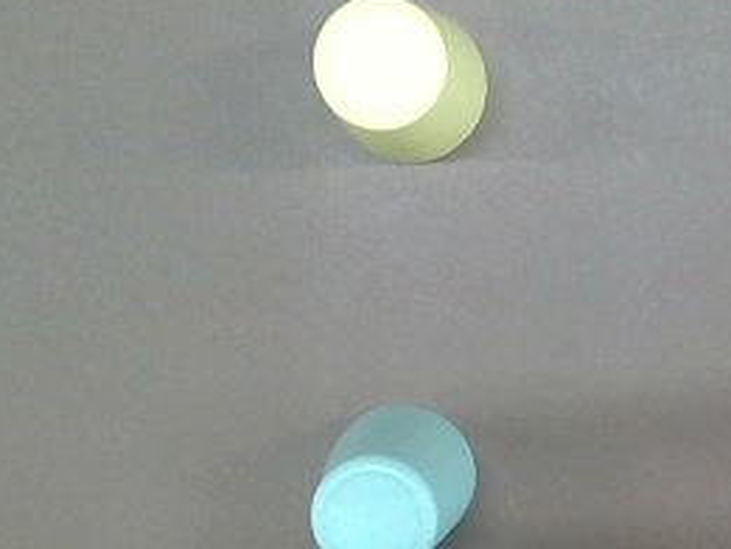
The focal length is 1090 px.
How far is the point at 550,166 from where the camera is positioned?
1.772ft

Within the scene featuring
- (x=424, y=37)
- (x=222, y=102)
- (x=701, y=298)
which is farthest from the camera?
(x=222, y=102)

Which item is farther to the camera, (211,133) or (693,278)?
(211,133)

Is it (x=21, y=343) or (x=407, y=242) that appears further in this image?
(x=21, y=343)

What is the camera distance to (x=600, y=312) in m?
0.538

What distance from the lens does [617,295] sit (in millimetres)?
536

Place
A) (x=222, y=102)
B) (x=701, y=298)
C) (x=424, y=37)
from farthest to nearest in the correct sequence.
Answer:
1. (x=222, y=102)
2. (x=701, y=298)
3. (x=424, y=37)

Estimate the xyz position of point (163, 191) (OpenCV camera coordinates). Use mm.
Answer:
(-98, -41, 581)

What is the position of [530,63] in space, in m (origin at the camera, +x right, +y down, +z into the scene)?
(0.082, -0.104, 0.539)

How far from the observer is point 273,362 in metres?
0.575

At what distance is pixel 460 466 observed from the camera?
21.00 inches

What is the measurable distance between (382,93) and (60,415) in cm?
25.7

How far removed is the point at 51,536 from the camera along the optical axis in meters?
0.604

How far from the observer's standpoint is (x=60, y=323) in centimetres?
59.6

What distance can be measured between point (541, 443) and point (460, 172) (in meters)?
0.144

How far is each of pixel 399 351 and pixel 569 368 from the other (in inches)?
3.45

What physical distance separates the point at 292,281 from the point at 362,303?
0.037 metres

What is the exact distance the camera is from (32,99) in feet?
1.940

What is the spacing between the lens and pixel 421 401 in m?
0.560

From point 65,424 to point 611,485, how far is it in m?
0.286

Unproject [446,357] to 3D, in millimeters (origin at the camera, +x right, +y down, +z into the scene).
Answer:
(42, 42, 556)

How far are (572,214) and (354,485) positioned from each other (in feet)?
0.573
